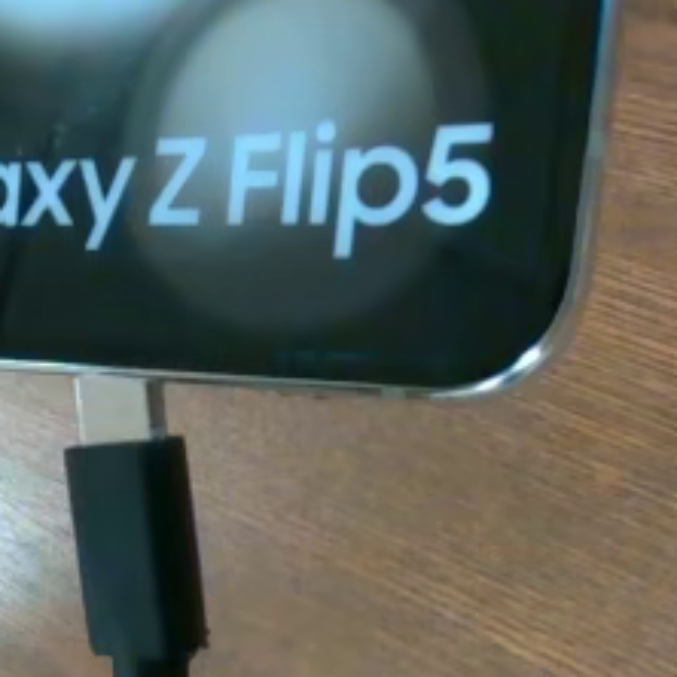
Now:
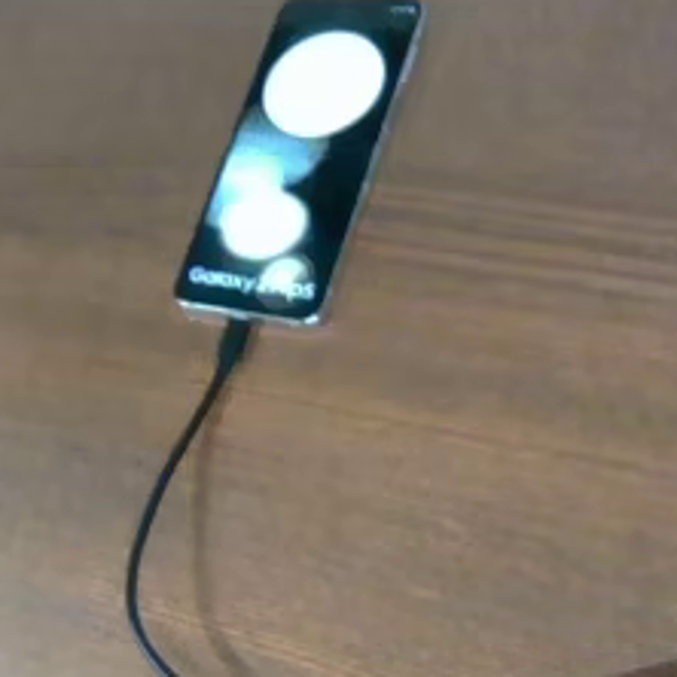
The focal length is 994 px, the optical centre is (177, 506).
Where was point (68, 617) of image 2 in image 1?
[401, 631]
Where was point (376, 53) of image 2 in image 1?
out of view
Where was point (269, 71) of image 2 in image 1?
out of view
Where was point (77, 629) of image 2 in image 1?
[414, 651]
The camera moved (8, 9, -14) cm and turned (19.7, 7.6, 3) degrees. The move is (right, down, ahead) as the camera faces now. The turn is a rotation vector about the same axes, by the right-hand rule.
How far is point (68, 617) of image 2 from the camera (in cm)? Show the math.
In image 1: (401, 631)
Lens distortion: small
With the camera's turn undone = (401, 631) rotated by (-19.7, -7.6, -3) degrees = (297, 992)
Parallax in y = 992 − 617 = 375 px
Pixels from centre = 992 − 506 = 486 px
Depth = (focal length × move down − pixels from centre × move ahead) ÷ parallax = (994 × 9 − 486 × (-14)) ÷ 375 = (8946 − (-6804)) ÷ 375 = 15750 ÷ 375 = 42.0 cm
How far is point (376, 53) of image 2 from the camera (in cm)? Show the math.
In image 1: out of view, so can't triangulate
Depth by eye ≈ 45.0 cm
